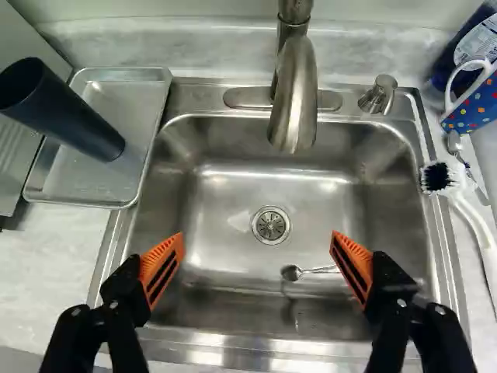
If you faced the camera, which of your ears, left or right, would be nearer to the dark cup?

right

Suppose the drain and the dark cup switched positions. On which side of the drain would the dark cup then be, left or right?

right

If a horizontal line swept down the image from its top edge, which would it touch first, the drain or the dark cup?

the dark cup

